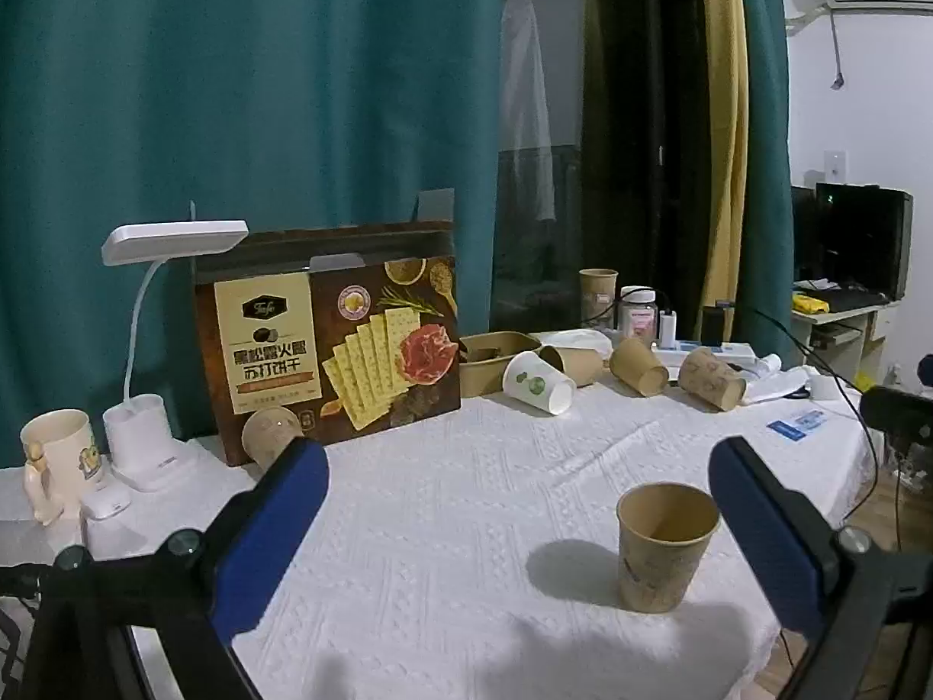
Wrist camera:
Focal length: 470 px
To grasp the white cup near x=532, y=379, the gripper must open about 0.063 m.
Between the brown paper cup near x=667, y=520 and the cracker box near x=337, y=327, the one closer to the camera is the brown paper cup.
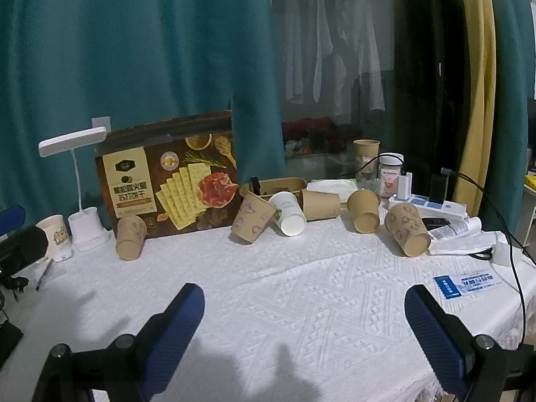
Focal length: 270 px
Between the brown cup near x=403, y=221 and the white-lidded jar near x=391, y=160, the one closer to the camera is the brown cup.
